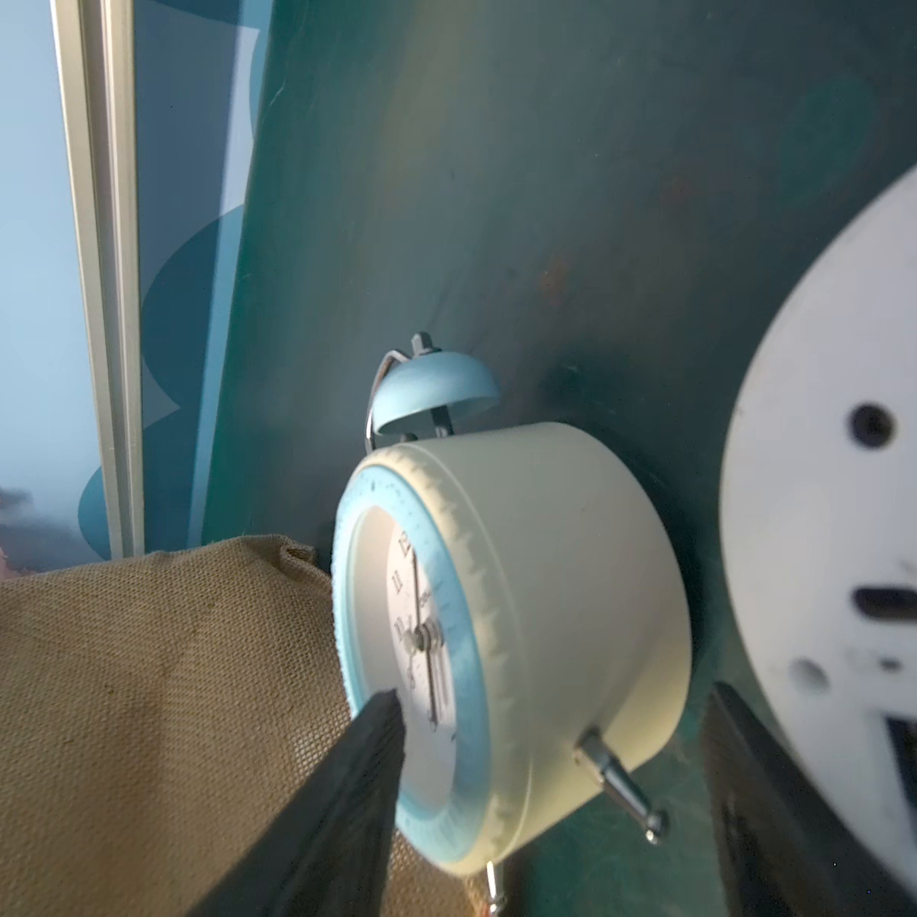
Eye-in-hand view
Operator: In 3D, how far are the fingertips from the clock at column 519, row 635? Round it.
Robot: About 0.02 m.
